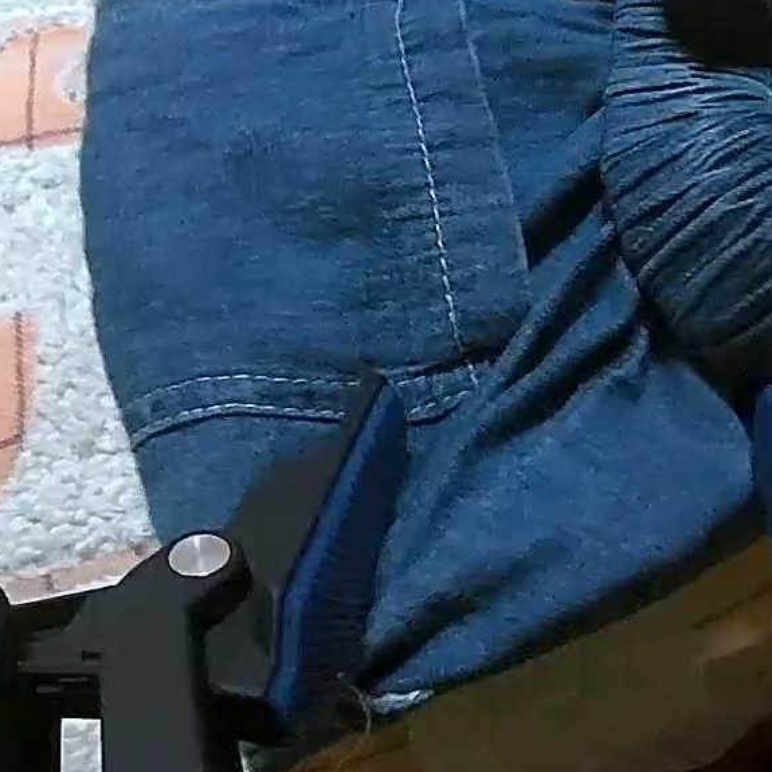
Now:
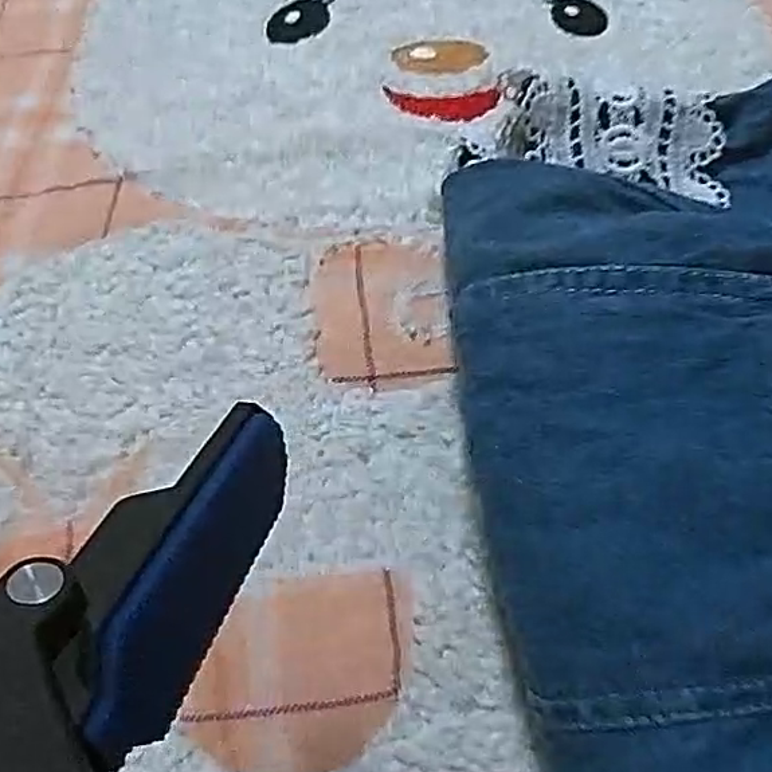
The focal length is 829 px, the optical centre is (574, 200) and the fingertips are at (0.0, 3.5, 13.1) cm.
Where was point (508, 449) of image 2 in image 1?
[97, 151]
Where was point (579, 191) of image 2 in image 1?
out of view
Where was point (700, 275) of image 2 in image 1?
out of view
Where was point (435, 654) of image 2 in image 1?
[57, 395]
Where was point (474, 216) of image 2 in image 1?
out of view
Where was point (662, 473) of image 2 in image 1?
[236, 150]
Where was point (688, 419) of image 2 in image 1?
[272, 98]
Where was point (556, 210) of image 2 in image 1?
out of view
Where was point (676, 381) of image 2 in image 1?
[265, 66]
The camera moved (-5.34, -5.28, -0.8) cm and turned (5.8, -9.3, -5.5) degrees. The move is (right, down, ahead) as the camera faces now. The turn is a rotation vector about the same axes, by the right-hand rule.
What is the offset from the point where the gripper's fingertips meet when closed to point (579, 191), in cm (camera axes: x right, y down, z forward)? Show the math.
Same point in image 1: out of view, so can't triangulate
Depth by eye ≈ 20.9 cm
Right of the camera = (x − centre x) × depth ÷ focal length = (579 − 574) × 20.9 ÷ 829 = 0.1 cm
Down from the camera = (y − centre y) × depth ÷ focal length = (191 − 200) × 20.9 ÷ 829 = -0.2 cm
Offset = (right, down, depth) − fingertips = (0.1, -0.2, 20.9) − (0.0, 3.5, 13.1) = (0.1, -3.7, 7.8) cm
Is that point where the fingertips would close? no
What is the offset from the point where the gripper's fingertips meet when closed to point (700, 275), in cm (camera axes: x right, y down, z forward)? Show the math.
Same point in image 1: out of view, so can't triangulate
Depth by eye ≈ 18.9 cm
Right of the camera = (x − centre x) × depth ÷ focal length = (700 − 574) × 18.9 ÷ 829 = 2.9 cm
Down from the camera = (y − centre y) × depth ÷ focal length = (275 − 200) × 18.9 ÷ 829 = 1.7 cm
Offset = (right, down, depth) − fingertips = (2.9, 1.7, 18.9) − (0.0, 3.5, 13.1) = (2.9, -1.8, 5.8) cm
Is that point where the fingertips would close? no
